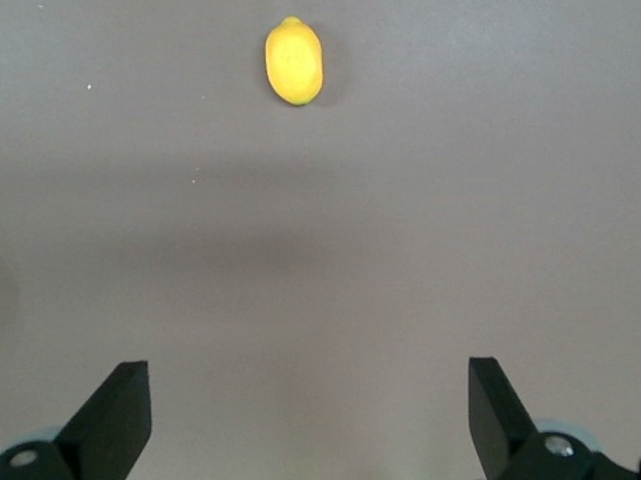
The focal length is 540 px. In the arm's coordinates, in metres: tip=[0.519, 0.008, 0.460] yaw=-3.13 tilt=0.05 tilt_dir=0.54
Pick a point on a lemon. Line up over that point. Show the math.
Lemon: at (293, 49)
Spot straight below the gripper: (350, 165)
Offset right in the picture ≈ -0.056 m
Offset up in the picture ≈ 0.128 m
Picture right, in the arm's axes = (cos(yaw), sin(yaw)) = (cos(-3.13), sin(-3.13)) = (-1.000, -0.012)
Picture up, in the arm's axes = (-sin(yaw), cos(yaw)) = (0.012, -1.000)
Move = offset right × picture right + offset up × picture up = -0.056 × (-1.000, -0.012) + 0.128 × (0.012, -1.000) = (0.058, -0.127) m
Goal = tip + move = (0.519, 0.008) + (0.058, -0.127) = (0.577, -0.119) m
Distance to move = √(0.058² + (-0.127)²) = 0.140 m
Lined up before the move (within 0.02 m)? 0.140 ≥ 0.02, so no
